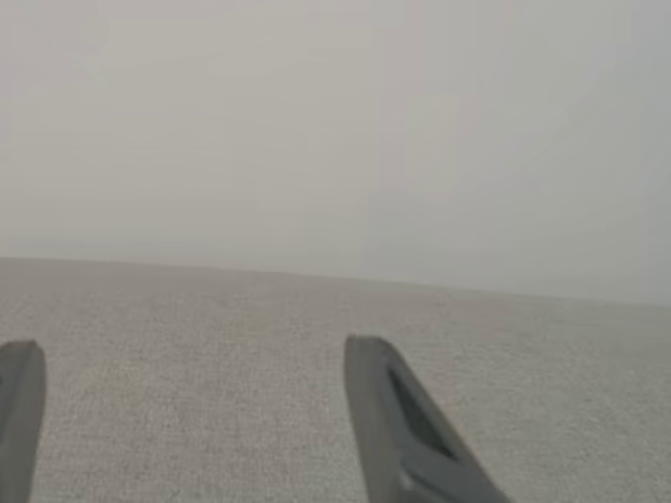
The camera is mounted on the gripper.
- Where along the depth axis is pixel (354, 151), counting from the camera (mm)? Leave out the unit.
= 668
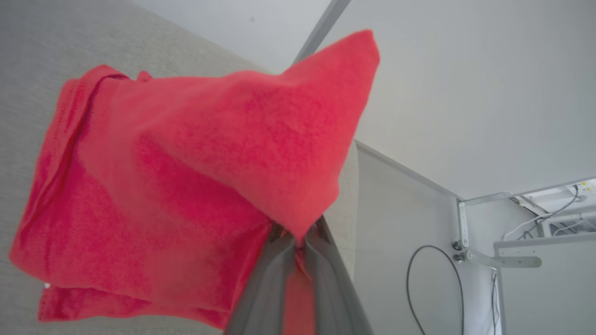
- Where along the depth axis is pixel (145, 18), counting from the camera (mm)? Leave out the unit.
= 277
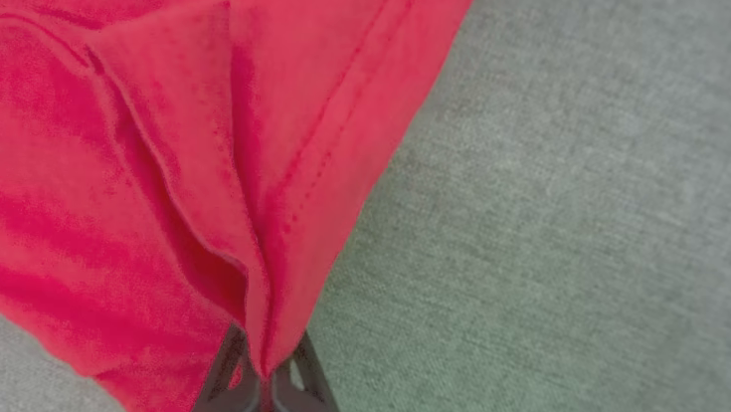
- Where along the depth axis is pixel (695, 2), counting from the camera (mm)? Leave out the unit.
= 125
